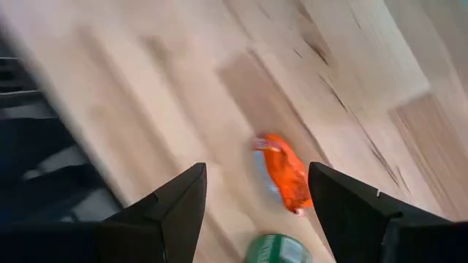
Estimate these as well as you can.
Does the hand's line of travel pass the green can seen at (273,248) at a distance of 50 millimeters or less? No
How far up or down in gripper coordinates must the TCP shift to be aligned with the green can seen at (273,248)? Down: 122 millimeters
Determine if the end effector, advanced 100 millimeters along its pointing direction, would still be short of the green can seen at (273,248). No
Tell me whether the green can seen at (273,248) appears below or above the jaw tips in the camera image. Below
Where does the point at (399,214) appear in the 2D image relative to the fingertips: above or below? Below
